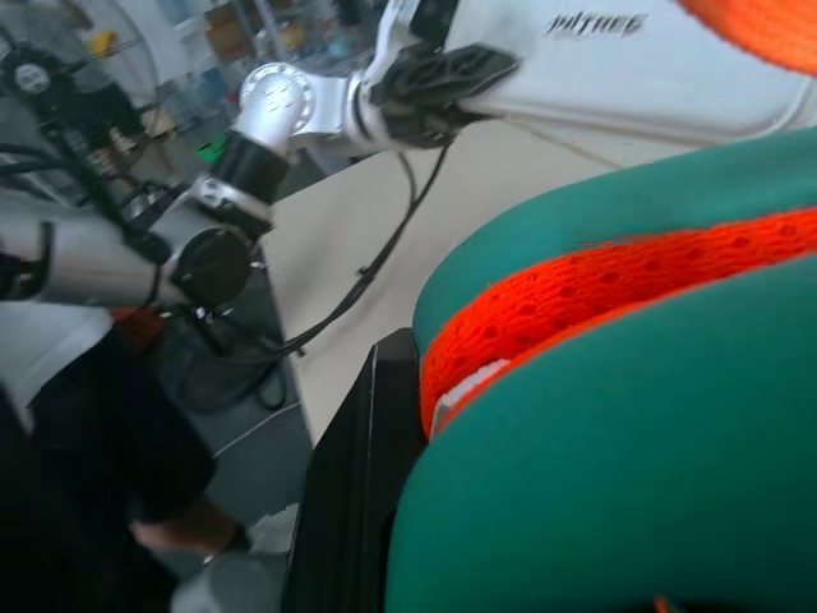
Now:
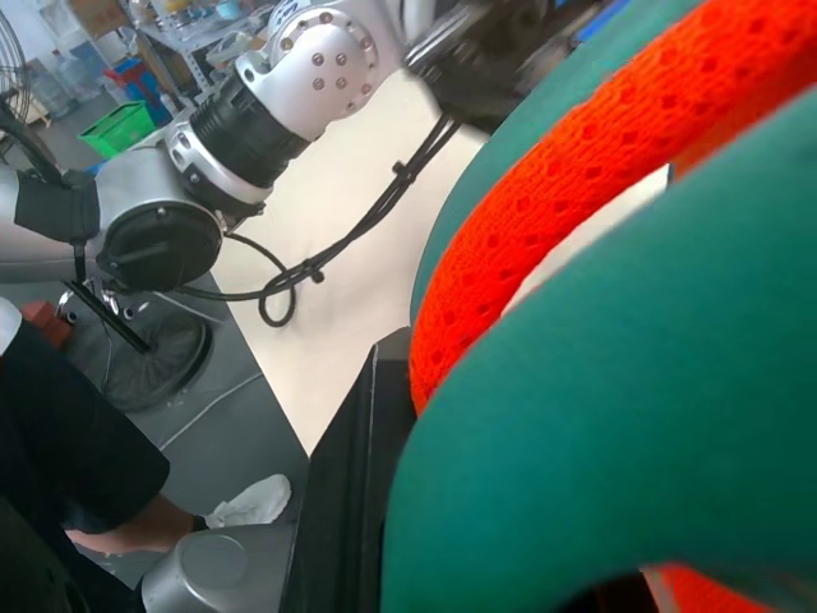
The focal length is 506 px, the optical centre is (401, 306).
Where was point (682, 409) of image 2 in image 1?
out of view
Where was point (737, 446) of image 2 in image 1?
out of view
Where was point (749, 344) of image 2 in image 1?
out of view
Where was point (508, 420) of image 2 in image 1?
out of view
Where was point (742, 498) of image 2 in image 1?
out of view
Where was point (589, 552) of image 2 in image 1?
out of view
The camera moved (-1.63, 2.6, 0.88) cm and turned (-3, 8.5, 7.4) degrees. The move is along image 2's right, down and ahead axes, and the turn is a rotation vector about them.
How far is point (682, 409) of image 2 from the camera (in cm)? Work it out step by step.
Same point in image 1: out of view, so can't triangulate
Depth by eye ~ 5.0 cm
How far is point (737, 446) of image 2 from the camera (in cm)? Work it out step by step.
Same point in image 1: out of view, so can't triangulate
Depth by eye ~ 5.0 cm
